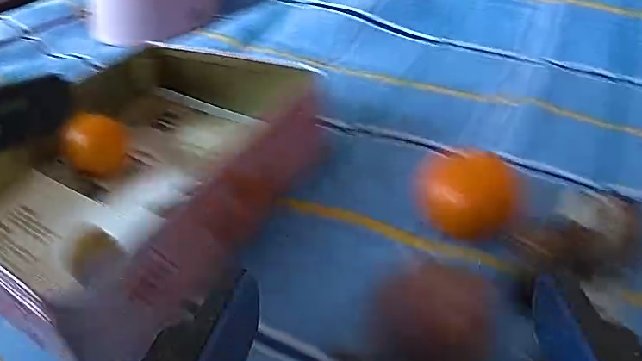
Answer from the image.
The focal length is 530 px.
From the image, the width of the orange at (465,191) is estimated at 48 millimeters.
